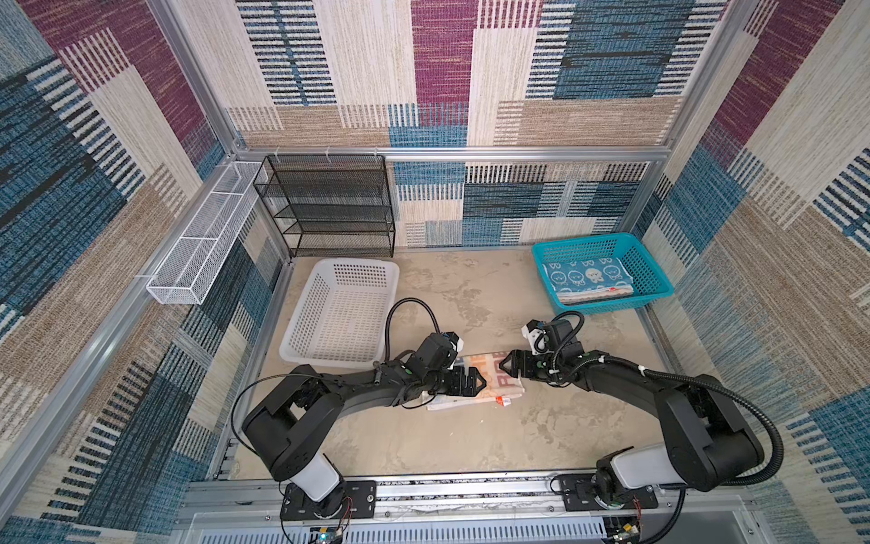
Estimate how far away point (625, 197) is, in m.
1.116
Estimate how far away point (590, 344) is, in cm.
98.1
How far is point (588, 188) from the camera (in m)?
1.091
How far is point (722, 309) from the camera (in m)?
0.807
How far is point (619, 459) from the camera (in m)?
0.634
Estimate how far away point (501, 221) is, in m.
1.183
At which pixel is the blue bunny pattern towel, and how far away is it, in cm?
(593, 277), 109.9 cm
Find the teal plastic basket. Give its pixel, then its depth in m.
(650, 283), 1.043 m
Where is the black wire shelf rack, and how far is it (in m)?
(323, 205), 1.119 m
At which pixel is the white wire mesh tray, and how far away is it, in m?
(229, 202), 0.871 m
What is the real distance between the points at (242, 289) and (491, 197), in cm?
80.5
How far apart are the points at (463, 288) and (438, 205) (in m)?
0.284
